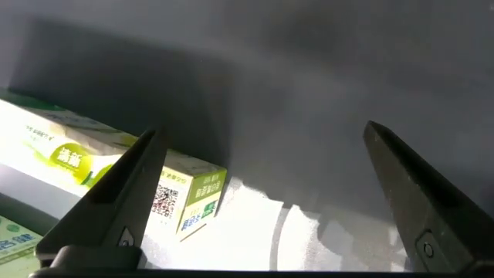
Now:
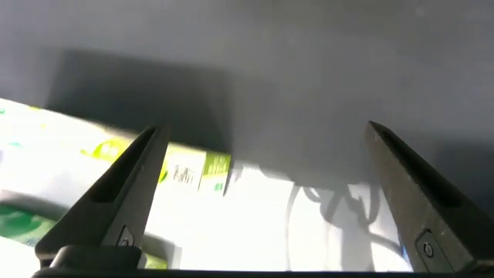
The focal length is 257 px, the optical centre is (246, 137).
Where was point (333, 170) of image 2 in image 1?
[351, 201]
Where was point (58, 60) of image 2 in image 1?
[27, 31]
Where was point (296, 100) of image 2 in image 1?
[312, 108]
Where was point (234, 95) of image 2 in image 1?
[235, 94]
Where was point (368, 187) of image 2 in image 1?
[394, 226]
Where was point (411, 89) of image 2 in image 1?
[465, 107]
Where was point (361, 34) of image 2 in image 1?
[406, 29]
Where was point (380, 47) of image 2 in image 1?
[430, 49]
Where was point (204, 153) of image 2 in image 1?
[191, 176]
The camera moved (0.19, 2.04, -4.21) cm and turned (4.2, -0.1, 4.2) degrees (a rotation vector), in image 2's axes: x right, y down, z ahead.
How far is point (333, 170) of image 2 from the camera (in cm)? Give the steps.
Same point in image 1: (351, 201)
Lens distortion: small
Without the rotation = (351, 201) rotated by (-4.2, 0.1, -4.2) degrees = (359, 213)
Disparity in y = 213 − 170 = 43 px
Pixels from centre = 213 − 137 = 76 px
Depth = (focal length × move down − pixels from centre × move ahead) / disparity = (257 × 2.04 − 76 × (-4.21)) / 43 = (524.28 − (-319.96)) / 43 = 844.24 / 43 = 19.6 cm
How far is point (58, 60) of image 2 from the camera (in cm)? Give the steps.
Same point in image 1: (27, 31)
Lens distortion: small
Without the rotation = (27, 31) rotated by (-4.2, 0.1, -4.2) degrees = (27, 68)
Disparity in x = 27 − 58 = -31 px
Pixels from centre = 27 − 246 = -219 px
Depth = (focal length × move right − pixels from centre × move ahead) / disparity = (257 × 0.19 − (-219) × (-4.21)) / (-31) = (48.83 − 921.99) / (-31) = -873.16 / (-31) = 28.2 cm
